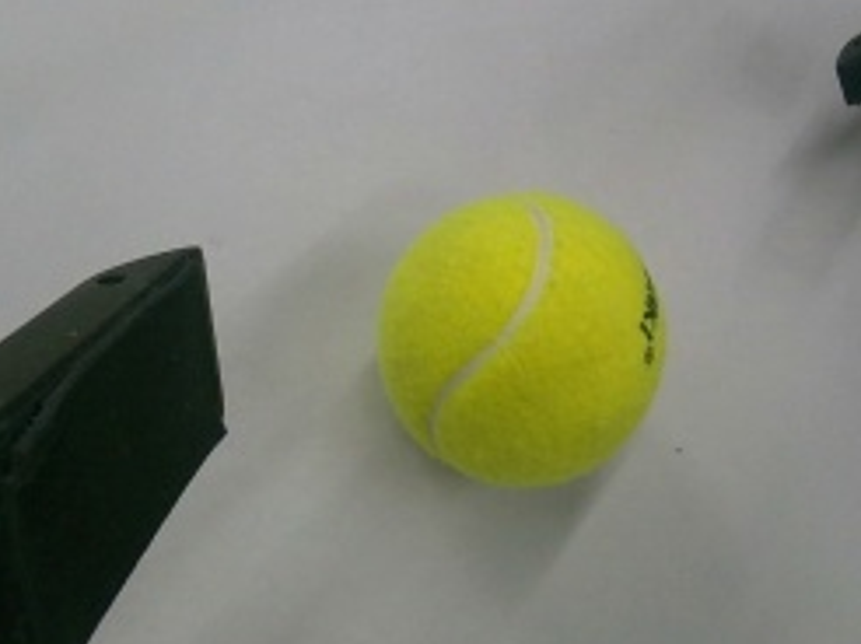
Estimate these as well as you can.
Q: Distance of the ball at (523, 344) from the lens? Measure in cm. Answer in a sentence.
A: From where the picture was taken, the ball at (523, 344) is about 14.7 cm away.
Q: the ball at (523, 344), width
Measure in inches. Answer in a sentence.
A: A grasp on the ball at (523, 344) requires a jaw opening of about 2.4 in.
